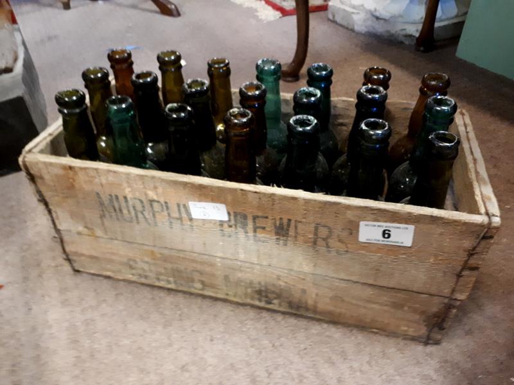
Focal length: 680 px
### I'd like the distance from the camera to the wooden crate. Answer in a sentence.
The wooden crate sits about 78.4 centimeters away.

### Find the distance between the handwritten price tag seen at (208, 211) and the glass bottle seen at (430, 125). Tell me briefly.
About 26.6 centimeters, straight-line.

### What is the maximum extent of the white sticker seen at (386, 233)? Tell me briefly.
close to 5.9 centimeters

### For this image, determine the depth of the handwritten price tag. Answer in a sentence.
That's 78.4 centimeters.

